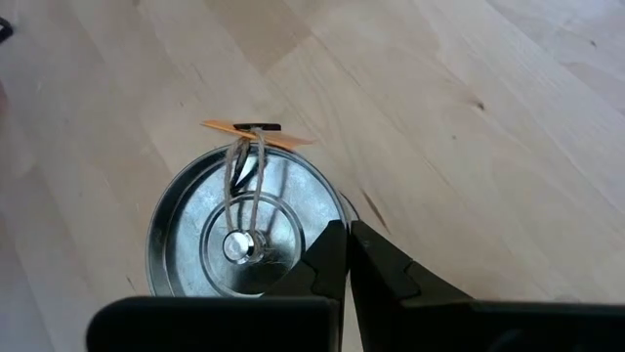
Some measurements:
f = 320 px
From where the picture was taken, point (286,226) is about 120 mm away.
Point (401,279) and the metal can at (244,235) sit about 68 mm from each other.
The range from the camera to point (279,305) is 35 mm.
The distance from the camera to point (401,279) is 65 mm.
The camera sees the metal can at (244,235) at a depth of 117 mm.
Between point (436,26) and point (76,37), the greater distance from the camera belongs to point (76,37).
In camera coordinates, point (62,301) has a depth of 227 mm.
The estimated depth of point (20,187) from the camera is 254 mm.
